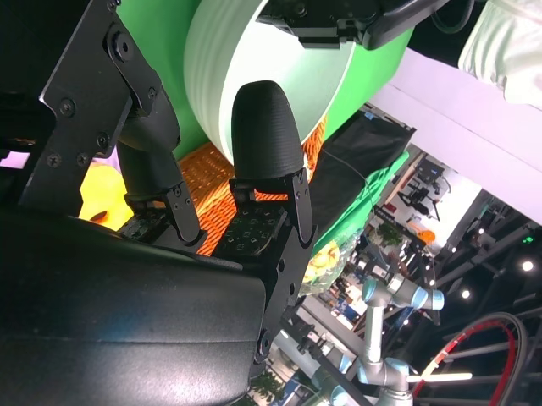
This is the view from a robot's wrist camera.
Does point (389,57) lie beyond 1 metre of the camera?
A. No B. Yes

A

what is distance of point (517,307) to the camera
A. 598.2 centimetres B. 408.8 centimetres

B

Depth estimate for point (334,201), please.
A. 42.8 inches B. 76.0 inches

A

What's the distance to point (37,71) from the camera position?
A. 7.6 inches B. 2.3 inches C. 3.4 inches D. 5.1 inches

B

